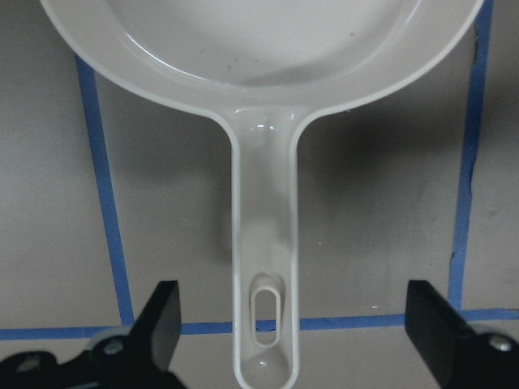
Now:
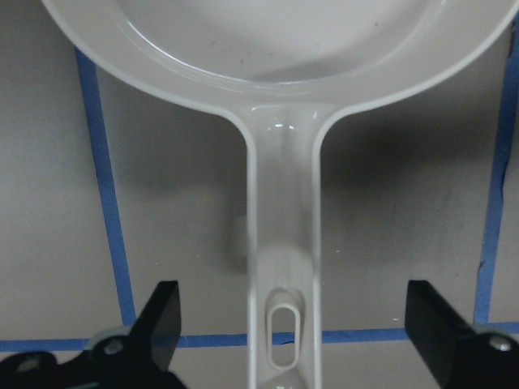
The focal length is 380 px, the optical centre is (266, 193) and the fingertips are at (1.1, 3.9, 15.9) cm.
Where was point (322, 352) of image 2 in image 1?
[302, 332]
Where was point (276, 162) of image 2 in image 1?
[259, 160]
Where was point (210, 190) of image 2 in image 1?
[200, 185]
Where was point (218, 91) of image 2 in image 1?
[206, 95]
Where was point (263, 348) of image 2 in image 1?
[248, 327]
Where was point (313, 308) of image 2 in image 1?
[291, 289]
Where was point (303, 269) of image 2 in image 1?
[283, 255]
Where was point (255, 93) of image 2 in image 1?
[239, 96]
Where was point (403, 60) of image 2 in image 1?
[376, 66]
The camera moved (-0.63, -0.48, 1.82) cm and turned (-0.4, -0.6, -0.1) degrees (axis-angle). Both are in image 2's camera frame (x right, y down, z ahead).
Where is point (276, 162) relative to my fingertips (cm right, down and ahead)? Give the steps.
Same point in image 1: (259, 160)
Lens distortion: small
With the camera's turn undone = (259, 160) rotated by (0.4, 0.6, 0.1) degrees = (263, 157)
Shift in x = 263 − 276 = -13 px
Pixels from centre = 263 − 266 = -3 px
Depth = (focal length × move right − pixels from centre × move ahead) / shift = (380 × (-0.63) − (-3) × 1.82) / (-13) = (-239.4 − (-5.46)) / (-13) = -233.94 / (-13) = 18.0 cm
Right of the camera = (x − centre x) × depth / focal length = (276 − 266) × 18.0 / 380 = 0.5 cm
Down from the camera = (y − centre y) × depth / focal length = (162 − 193) × 18.0 / 380 = -1.5 cm
Offset = (right, down, depth) − fingertips = (0.5, -1.5, 18.0) − (1.1, 3.9, 15.9) = (-0.6, -5.4, 2.1) cm
Between the fingers? no
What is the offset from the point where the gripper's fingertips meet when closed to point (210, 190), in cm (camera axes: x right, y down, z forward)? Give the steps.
Same point in image 1: (200, 185)
Lens distortion: small
With the camera's turn undone = (200, 185) rotated by (0.4, 0.6, 0.1) degrees = (204, 182)
Shift in y = 182 − 190 = -8 px, too small to triangulate
Depth ≈ 23.1 cm
Right of the camera = (x − centre x) × depth / focal length = (210 − 266) × 23.1 / 380 = -3.4 cm
Down from the camera = (y − centre y) × depth / focal length = (190 − 193) × 23.1 / 380 = -0.2 cm
Offset = (right, down, depth) − fingertips = (-3.4, -0.2, 23.1) − (1.1, 3.9, 15.9) = (-4.5, -4.1, 7.2) cm
Between the fingers? no
